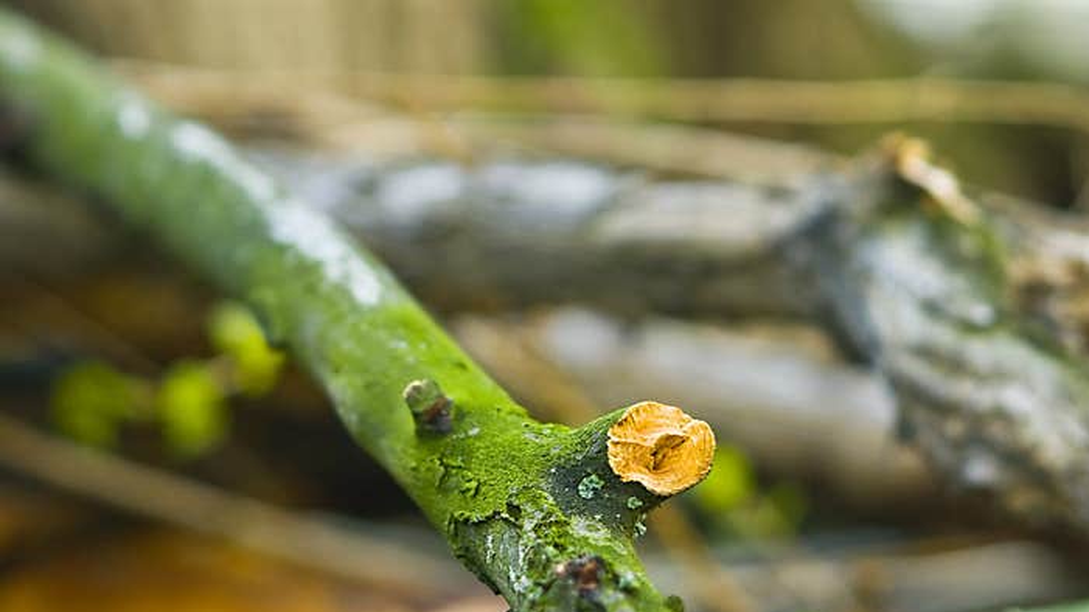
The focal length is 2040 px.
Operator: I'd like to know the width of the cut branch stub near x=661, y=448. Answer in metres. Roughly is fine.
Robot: About 0.02 metres
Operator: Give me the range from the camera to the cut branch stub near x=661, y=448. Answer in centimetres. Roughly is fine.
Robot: About 45 centimetres
